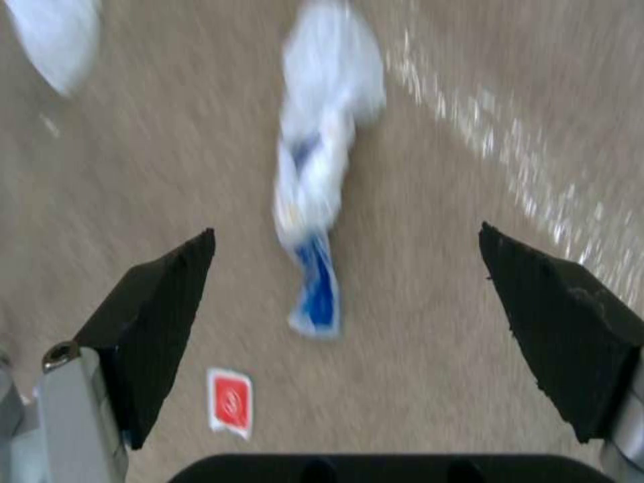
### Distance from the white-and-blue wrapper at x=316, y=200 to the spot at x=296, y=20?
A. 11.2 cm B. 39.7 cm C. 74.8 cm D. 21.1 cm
A

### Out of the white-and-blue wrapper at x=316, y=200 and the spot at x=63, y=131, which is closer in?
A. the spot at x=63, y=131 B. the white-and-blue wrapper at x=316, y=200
B

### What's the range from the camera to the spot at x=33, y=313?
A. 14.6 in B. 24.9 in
A

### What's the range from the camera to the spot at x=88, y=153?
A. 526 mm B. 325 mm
B

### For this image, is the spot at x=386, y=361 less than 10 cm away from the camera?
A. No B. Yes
A

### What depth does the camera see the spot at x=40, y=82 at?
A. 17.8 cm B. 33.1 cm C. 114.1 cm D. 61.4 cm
B

